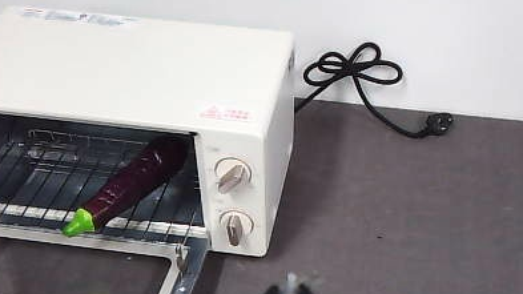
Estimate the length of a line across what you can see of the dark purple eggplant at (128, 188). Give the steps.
Physical span ≈ 3.8 cm
Edges: (115, 174), (139, 201)
Span in pixels = √((139 − 115)² + (201 − 174)²) = 36 px
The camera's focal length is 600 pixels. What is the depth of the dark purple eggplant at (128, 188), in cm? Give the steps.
Depth = focal length × physical span ÷ span in pixels = 600 × 3.8 ÷ 36 = 63.3 cm
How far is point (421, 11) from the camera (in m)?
0.851
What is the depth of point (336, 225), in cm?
76.5
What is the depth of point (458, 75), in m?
0.910
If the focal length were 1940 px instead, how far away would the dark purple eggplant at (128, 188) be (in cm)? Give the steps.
Depth = focal length × physical span ÷ span in pixels = 1940 × 3.8 ÷ 36 = 204.8 cm
